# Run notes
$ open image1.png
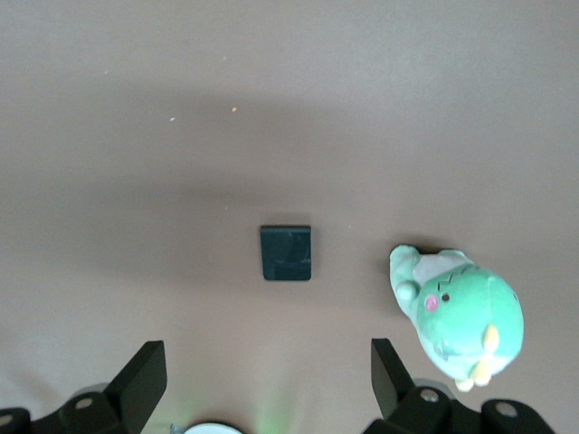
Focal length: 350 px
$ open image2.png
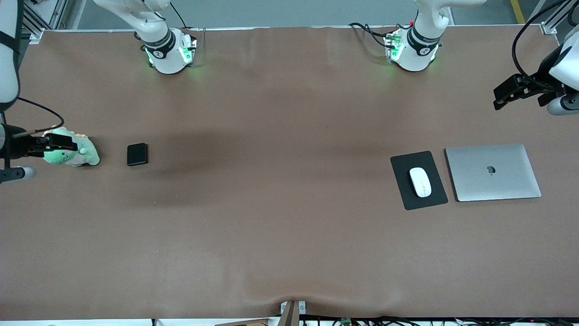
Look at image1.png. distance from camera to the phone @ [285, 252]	49.4 cm.
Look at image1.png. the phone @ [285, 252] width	7.0 cm.
